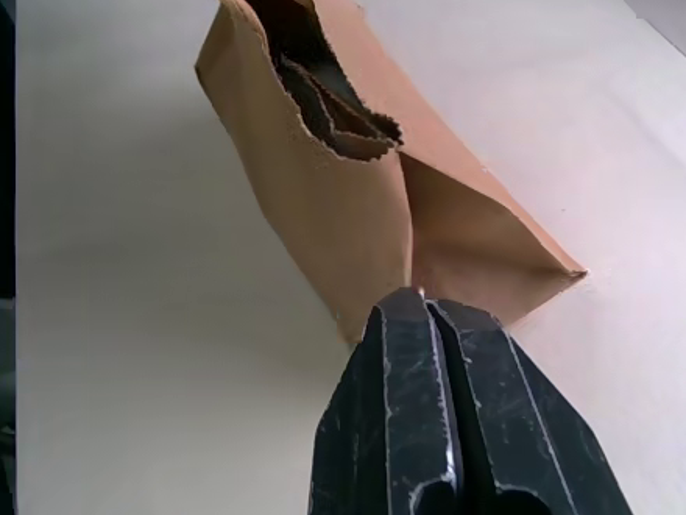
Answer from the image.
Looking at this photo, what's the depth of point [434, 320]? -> 7.8 cm
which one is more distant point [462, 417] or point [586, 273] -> point [586, 273]
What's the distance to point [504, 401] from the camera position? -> 6.5 cm
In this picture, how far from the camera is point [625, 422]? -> 20.3 cm
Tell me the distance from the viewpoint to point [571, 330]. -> 22.6 cm
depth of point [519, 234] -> 19.2 cm
